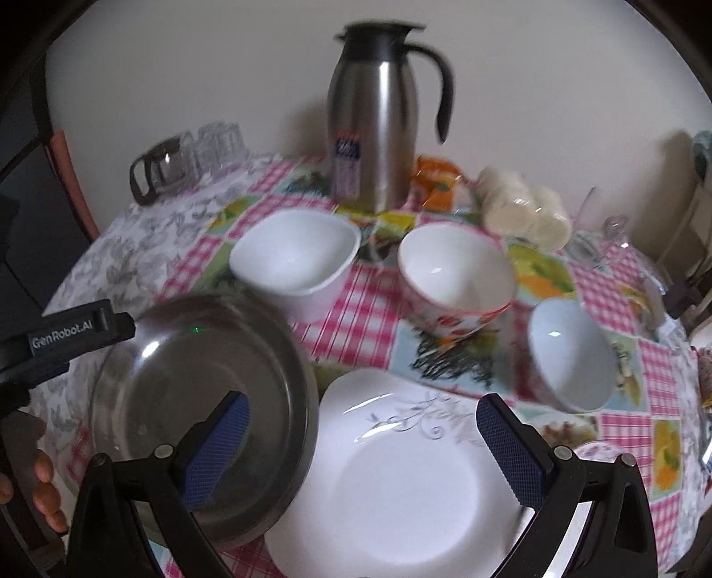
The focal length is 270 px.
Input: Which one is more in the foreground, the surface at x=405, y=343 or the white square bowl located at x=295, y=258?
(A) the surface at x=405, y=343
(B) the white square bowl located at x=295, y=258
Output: A
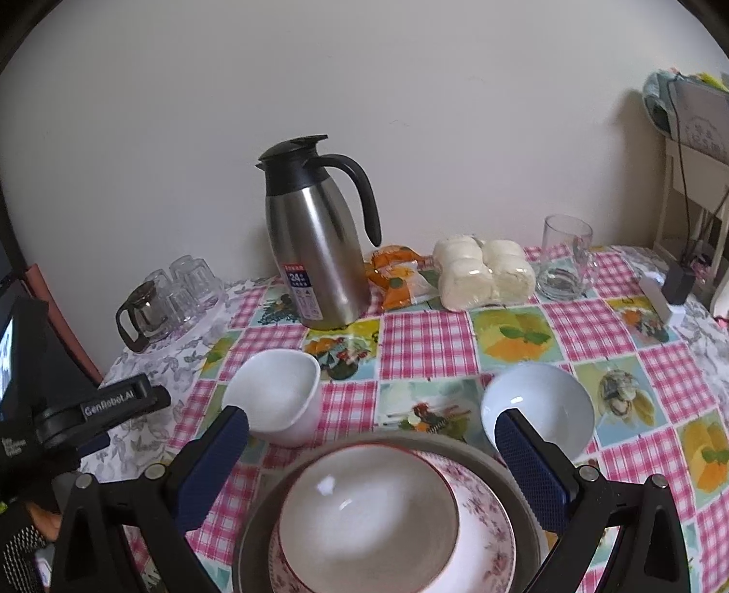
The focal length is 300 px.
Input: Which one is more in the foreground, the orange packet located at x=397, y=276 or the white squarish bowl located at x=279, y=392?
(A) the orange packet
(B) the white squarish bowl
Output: B
